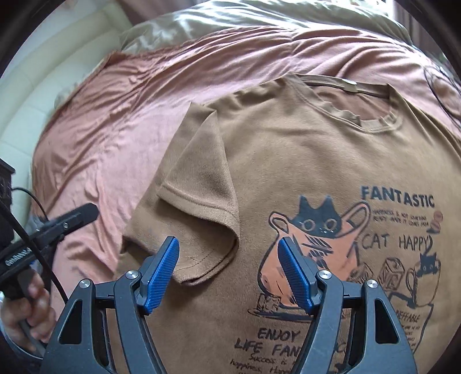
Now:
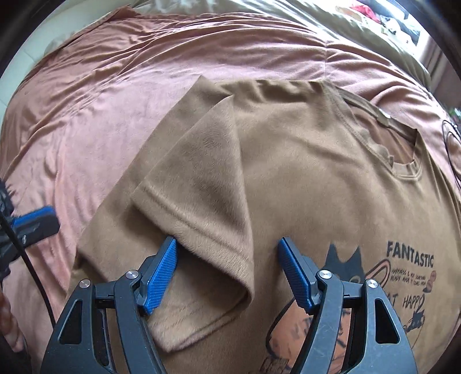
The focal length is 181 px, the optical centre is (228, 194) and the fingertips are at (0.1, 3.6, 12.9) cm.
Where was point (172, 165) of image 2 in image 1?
[180, 168]
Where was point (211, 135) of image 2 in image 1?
[203, 143]
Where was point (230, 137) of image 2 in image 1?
[216, 141]
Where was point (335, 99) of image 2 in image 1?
[298, 87]
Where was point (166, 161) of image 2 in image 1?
[177, 167]
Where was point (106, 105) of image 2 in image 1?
[127, 140]
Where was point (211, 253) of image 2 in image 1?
[210, 215]
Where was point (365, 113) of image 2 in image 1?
[329, 88]
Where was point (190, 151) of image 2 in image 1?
[190, 157]
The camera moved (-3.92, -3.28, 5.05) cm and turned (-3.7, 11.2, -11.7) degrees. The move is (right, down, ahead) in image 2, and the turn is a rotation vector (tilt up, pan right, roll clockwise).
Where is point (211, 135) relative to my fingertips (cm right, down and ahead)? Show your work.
In image 1: (203, 143)
Lens distortion: small
With the camera's turn undone = (203, 143) rotated by (3.7, -11.2, 11.7) degrees = (178, 120)
Parallax in x = 178 - 211 = -33 px
Pixels from centre = 178 - 228 = -50 px
Depth = (focal length * move right - pixels from centre * move ahead) / parallax = (181 * (-3.92) - (-50) * 5.05) / (-33) = (-709.52 - (-252.5)) / (-33) = -457.02 / (-33) = 13.8 cm
Right of the camera = (x - centre x) * depth / focal length = (211 - 228) * 13.8 / 181 = -1.3 cm
Down from the camera = (y - centre y) * depth / focal length = (135 - 194) * 13.8 / 181 = -4.5 cm
Offset = (right, down, depth) - fingertips = (-1.3, -4.5, 13.8) - (0.1, 3.6, 12.9) = (-1.4, -8.1, 0.9) cm
Between the fingers? no
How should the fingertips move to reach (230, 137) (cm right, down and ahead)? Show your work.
In image 1: (216, 141)
Lens distortion: small
With the camera's turn undone = (216, 141) rotated by (3.7, -11.2, 11.7) degrees = (192, 121)
Parallax in x = 192 - 230 = -38 px
Pixels from centre = 192 - 228 = -36 px
Depth = (focal length * move right - pixels from centre * move ahead) / parallax = (181 * (-3.92) - (-36) * 5.05) / (-38) = (-709.52 - (-181.8)) / (-38) = -527.72 / (-38) = 13.9 cm
Right of the camera = (x - centre x) * depth / focal length = (230 - 228) * 13.9 / 181 = 0.2 cm
Down from the camera = (y - centre y) * depth / focal length = (137 - 194) * 13.9 / 181 = -4.4 cm
Offset = (right, down, depth) - fingertips = (0.2, -4.4, 13.9) - (0.1, 3.6, 12.9) = (0.1, -8.0, 1.0) cm
Between the fingers? no
